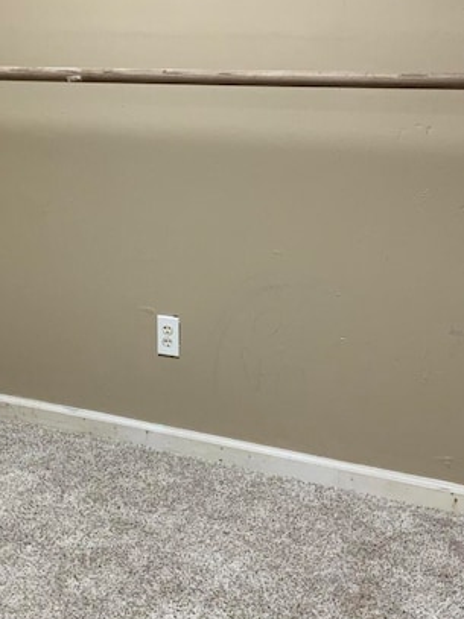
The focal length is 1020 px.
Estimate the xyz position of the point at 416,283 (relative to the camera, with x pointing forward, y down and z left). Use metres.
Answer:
(2.24, -0.06, -0.40)

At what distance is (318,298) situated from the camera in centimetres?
234

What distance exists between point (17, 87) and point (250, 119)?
0.65 meters

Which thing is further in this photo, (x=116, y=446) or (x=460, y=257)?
(x=116, y=446)

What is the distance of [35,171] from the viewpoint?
8.43 ft

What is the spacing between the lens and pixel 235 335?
2.44 meters

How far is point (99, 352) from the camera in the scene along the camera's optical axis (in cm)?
261

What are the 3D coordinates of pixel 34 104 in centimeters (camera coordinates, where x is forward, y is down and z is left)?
(253, -52, 50)

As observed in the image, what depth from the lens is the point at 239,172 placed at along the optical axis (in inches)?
92.3

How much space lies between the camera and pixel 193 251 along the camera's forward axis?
2.44 metres

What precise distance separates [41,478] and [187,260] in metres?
0.61

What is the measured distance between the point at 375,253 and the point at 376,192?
5.3 inches

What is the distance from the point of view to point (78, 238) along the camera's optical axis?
2.56m

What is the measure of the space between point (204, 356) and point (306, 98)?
67cm

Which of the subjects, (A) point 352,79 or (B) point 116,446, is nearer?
(A) point 352,79

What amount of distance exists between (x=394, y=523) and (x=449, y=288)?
1.68ft

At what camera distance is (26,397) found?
2732 mm

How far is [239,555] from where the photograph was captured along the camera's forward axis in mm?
2087

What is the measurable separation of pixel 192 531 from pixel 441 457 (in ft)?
1.88

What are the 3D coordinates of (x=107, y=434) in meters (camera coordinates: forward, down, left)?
(2.64, 0.31, 0.32)

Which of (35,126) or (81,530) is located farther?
(35,126)
